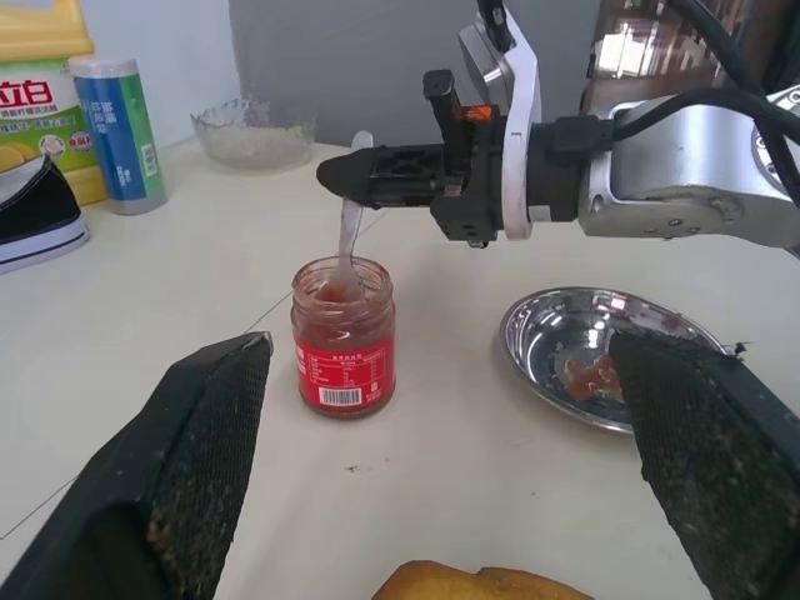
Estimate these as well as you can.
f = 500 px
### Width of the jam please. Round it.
About 2 inches across.

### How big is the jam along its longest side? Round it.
It's about 4 inches long.

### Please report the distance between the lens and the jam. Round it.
It's about 10 inches away.

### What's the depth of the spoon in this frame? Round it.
Depth: 11 inches.

